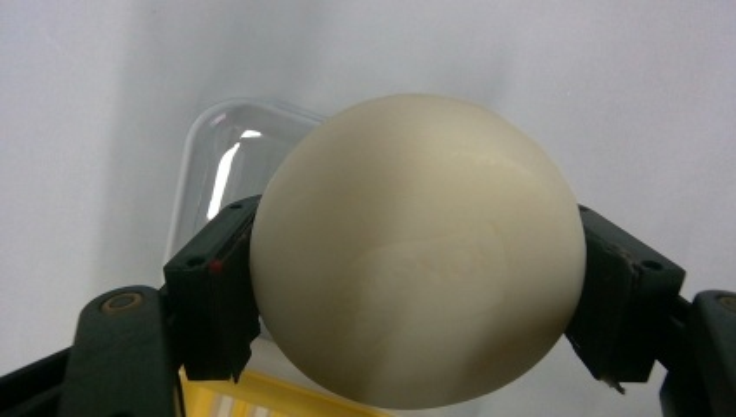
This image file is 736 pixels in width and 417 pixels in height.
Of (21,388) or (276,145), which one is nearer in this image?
(21,388)

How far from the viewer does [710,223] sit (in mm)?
148

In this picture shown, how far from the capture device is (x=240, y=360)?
7.5 cm

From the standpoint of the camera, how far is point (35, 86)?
14.9 cm

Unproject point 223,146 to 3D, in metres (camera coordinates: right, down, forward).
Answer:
(-0.058, -0.025, 0.151)

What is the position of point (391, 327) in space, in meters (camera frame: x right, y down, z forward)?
(0.004, 0.021, 0.068)

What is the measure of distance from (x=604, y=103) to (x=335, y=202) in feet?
0.41

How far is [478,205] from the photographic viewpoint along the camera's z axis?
0.209ft

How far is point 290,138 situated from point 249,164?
2.1cm

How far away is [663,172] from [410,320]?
5.35 inches

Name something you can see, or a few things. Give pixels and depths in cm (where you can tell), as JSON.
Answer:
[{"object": "cream egg-shaped ball", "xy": [417, 252], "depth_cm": 6.5}, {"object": "clear tray", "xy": [216, 164]}]

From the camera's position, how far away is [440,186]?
0.06m

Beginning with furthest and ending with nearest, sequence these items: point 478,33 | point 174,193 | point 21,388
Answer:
point 174,193 > point 478,33 > point 21,388

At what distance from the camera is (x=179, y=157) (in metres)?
0.15

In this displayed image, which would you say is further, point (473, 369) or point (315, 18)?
point (315, 18)

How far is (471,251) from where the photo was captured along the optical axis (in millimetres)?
65

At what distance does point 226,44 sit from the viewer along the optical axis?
0.461ft
